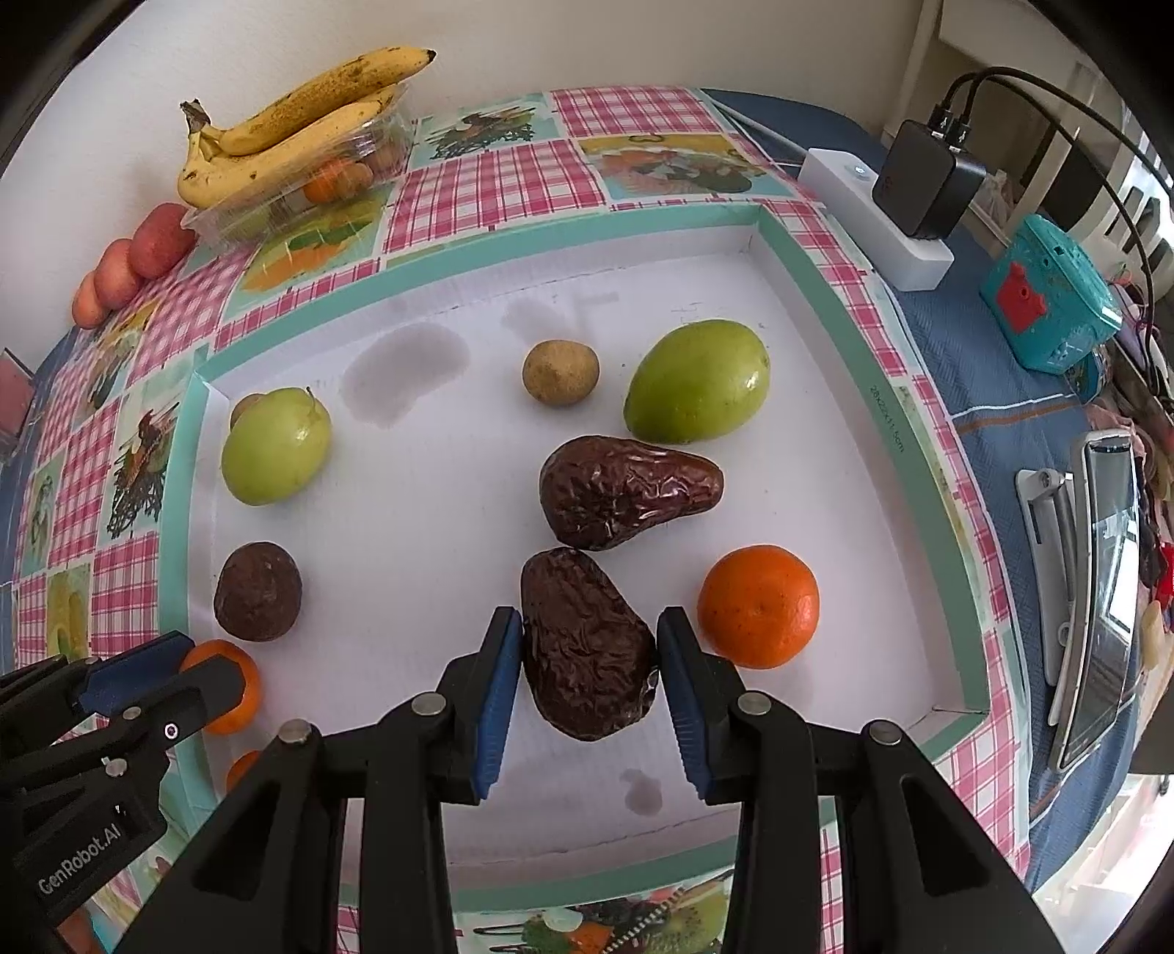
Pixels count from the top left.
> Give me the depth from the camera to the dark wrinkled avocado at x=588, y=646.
10.9 centimetres.
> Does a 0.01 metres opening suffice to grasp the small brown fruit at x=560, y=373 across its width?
No.
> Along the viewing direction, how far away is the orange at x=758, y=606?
11.1 centimetres.
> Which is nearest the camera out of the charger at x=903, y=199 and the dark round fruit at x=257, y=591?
The dark round fruit.
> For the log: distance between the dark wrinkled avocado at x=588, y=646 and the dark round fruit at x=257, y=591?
11.0 centimetres.
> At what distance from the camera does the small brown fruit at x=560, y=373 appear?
14.6 centimetres.
